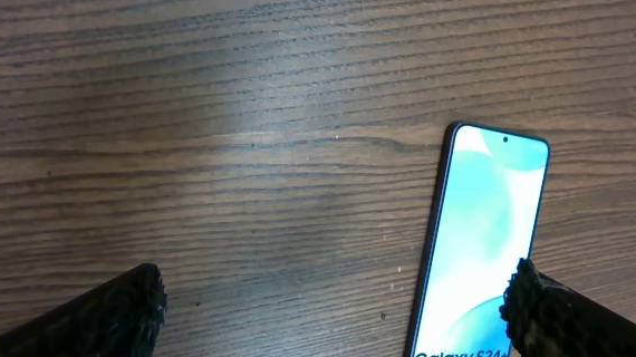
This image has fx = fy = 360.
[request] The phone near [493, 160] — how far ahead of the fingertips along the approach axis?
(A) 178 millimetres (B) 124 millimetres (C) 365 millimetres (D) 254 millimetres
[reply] B
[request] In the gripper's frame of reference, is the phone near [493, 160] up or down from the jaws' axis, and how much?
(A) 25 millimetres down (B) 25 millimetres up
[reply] A
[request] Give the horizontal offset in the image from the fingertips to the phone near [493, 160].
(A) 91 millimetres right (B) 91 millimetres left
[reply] A
